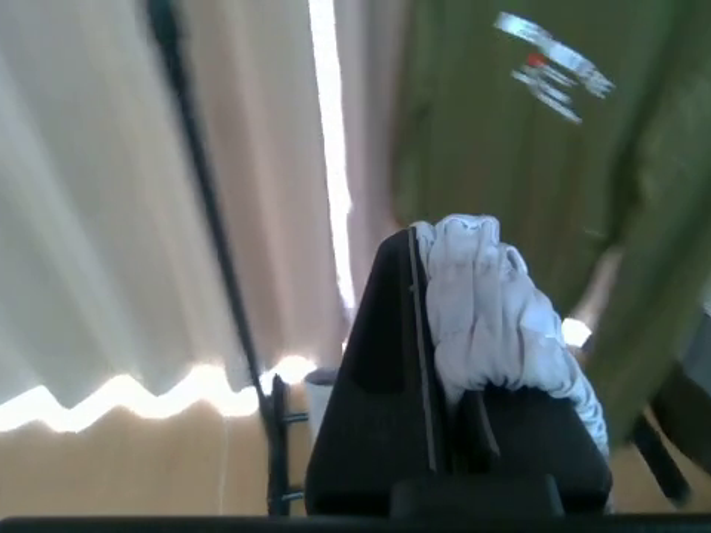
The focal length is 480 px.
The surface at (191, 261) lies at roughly 87.0 cm from the camera.
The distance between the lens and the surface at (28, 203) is 75.7 cm.
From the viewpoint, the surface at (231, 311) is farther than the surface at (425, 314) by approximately 59.6 cm.
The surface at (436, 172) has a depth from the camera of 71.1 cm.
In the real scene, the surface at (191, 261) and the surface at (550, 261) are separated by 59.5 cm, point to point.
